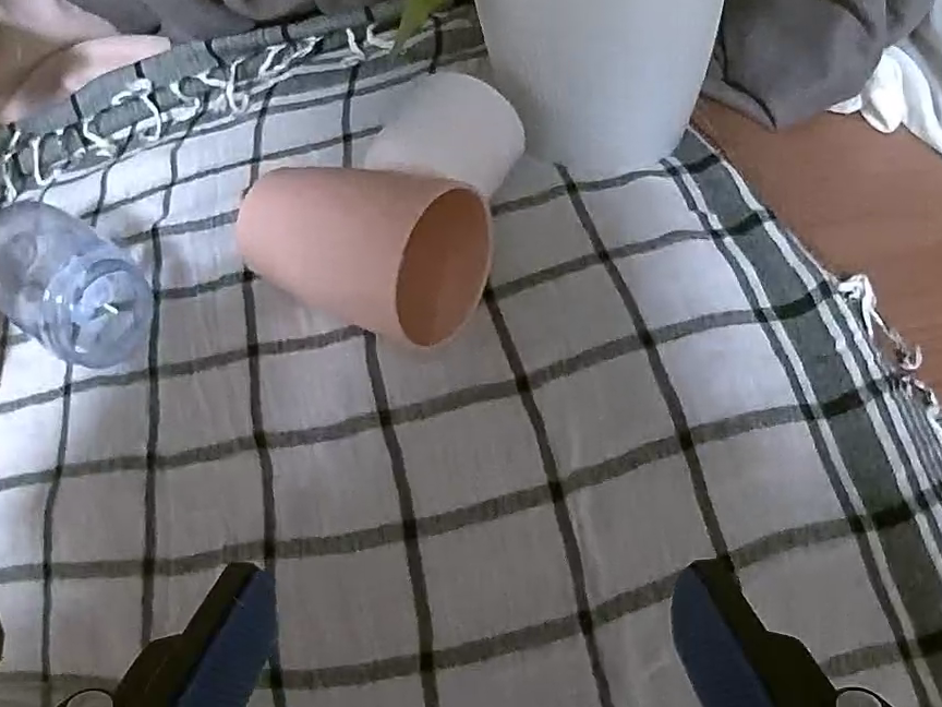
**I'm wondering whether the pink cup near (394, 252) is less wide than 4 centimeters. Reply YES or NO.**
NO.

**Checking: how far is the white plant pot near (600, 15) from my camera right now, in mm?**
264 millimeters.

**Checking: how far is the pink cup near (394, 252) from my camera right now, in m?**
0.246 meters.

